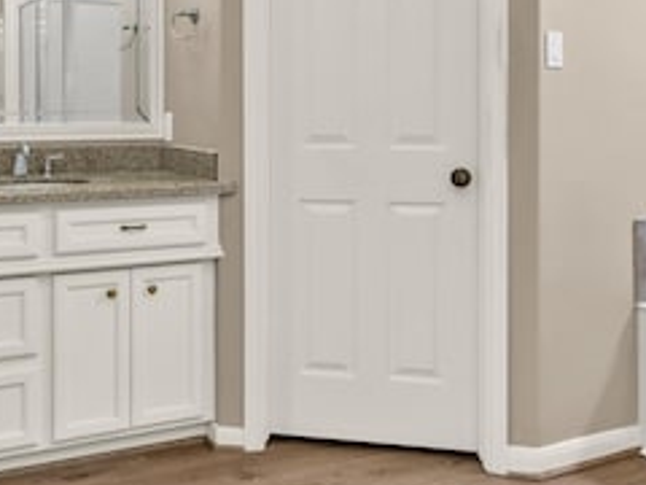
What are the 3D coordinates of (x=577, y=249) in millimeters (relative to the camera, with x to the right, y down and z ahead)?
(793, 6, 2937)

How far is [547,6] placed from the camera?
9.02ft

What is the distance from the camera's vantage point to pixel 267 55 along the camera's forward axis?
2.85 meters

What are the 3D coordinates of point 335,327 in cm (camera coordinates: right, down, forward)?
(3, 27, 301)

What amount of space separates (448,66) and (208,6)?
827 mm

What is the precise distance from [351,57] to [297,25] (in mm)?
210

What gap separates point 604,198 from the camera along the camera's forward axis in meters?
2.98

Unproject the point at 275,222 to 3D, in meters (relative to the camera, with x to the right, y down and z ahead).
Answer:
(-0.17, -0.07, 2.95)

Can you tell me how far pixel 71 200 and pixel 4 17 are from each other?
87cm

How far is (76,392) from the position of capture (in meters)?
2.73

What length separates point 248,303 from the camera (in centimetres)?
293

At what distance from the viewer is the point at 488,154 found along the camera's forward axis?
2.82 m

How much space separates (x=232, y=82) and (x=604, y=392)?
5.19ft

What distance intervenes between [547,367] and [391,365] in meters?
0.48

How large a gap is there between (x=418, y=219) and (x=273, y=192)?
484 mm

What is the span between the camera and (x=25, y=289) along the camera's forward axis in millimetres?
2608

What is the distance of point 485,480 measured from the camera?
9.40ft

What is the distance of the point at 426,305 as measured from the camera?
297 centimetres
